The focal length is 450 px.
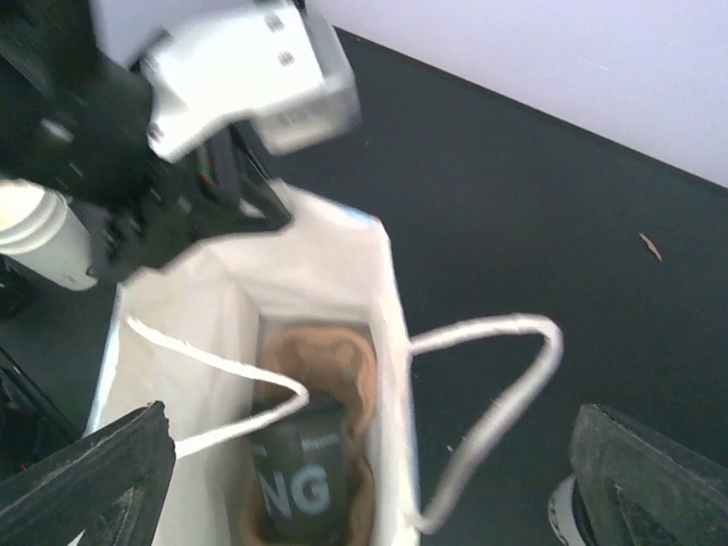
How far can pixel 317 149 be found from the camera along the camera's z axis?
65.7 cm

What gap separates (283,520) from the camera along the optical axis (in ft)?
1.096

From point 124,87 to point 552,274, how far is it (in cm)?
49.5

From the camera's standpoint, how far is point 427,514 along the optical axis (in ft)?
1.348

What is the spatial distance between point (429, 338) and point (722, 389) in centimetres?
30.6

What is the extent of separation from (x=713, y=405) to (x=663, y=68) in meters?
0.400

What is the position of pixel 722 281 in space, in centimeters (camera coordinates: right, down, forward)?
(42.7, 0.8, 51.7)

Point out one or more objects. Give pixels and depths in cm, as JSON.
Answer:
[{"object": "brown carrier", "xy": [341, 358], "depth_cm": 44.1}]

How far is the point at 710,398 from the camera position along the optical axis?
45.3 cm

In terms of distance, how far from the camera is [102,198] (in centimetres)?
17.4

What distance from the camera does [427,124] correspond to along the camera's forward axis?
0.671 meters

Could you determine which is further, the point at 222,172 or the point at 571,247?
the point at 571,247

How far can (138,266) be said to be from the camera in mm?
184

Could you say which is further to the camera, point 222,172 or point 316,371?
point 316,371

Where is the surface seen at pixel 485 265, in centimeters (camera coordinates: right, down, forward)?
(15.4, -1.1, 54.4)

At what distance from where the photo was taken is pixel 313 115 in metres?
0.172

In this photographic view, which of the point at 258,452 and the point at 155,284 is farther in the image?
the point at 258,452

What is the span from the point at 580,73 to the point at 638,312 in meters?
0.339
